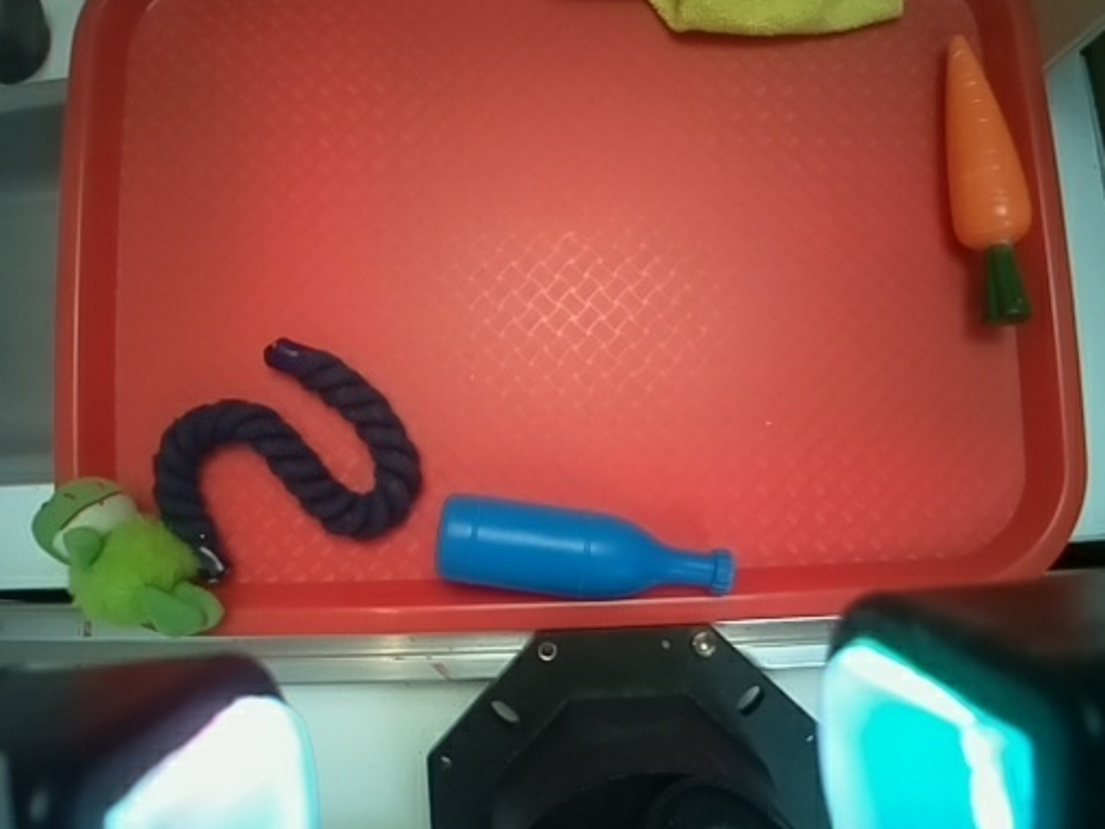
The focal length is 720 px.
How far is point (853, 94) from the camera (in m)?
0.278
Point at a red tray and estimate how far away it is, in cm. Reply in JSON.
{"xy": [567, 202], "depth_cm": 27.3}
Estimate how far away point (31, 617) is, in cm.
26.0
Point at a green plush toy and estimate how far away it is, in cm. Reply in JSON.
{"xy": [124, 559], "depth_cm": 22.7}
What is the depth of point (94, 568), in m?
0.225
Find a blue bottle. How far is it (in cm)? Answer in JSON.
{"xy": [576, 550], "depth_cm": 24.3}
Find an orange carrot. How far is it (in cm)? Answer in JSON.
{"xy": [987, 165], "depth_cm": 26.1}
